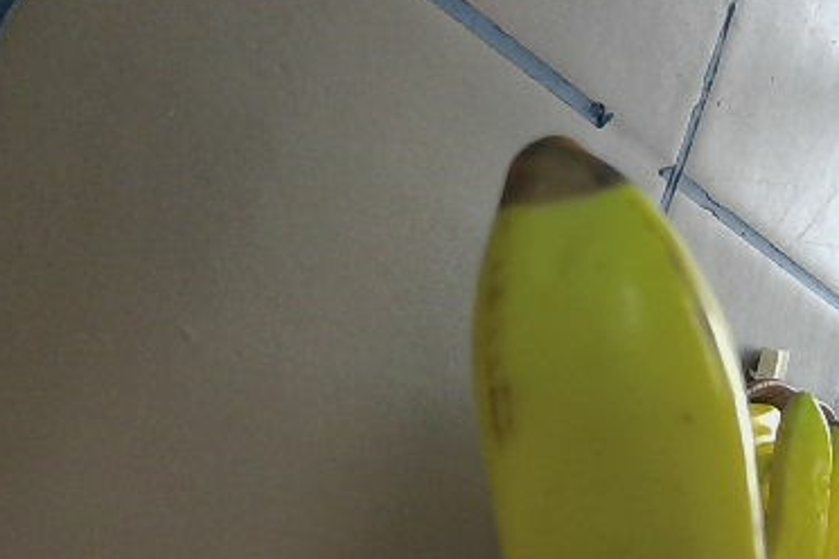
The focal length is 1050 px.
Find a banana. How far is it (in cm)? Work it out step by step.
Position in the image: (607, 375)
Edge pixels: (483, 452), (747, 421)
Size in the image = sqrt((747 - 483)**2 + (452 - 421)**2) = 266 px
True size ~ 3.4 cm
Depth = focal length * true size / size in the image = 1050 * 3.4 / 266 = 13.4 cm
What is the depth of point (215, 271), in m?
0.381
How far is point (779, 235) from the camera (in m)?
0.773
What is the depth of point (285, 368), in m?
0.417
